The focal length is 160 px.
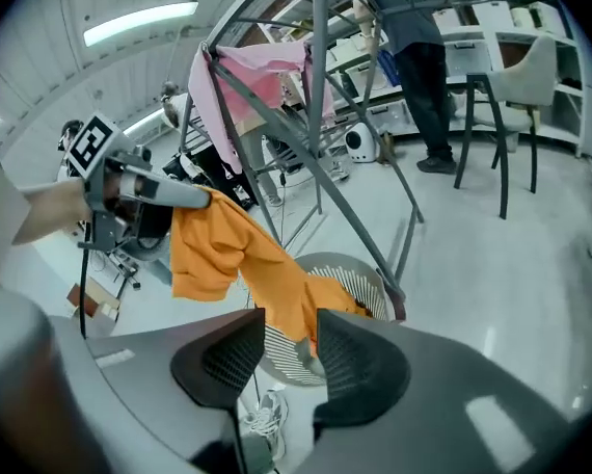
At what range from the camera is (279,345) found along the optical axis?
406 millimetres

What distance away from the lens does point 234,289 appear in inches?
37.25

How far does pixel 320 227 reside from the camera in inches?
40.47

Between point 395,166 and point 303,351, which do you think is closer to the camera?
point 303,351

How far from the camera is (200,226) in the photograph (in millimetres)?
173

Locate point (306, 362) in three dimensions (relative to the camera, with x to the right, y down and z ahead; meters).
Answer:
(0.039, 0.399, 0.427)

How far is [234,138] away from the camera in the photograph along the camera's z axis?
0.389m

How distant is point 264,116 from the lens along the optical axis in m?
0.282

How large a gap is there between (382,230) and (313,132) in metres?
0.672

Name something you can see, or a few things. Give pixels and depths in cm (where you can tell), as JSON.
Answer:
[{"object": "orange garment", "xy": [244, 258]}, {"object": "basket", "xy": [364, 278], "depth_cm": 38.9}]

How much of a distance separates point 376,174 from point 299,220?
76.4cm

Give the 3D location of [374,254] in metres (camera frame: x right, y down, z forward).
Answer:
(0.216, 0.048, 0.409)

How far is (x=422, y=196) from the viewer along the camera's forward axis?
2.594 ft

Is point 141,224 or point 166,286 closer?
point 141,224

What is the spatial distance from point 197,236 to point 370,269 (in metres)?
0.343

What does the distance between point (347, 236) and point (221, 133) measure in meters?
0.757

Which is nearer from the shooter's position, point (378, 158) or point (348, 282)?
point (348, 282)

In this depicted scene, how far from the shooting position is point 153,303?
1.340 metres
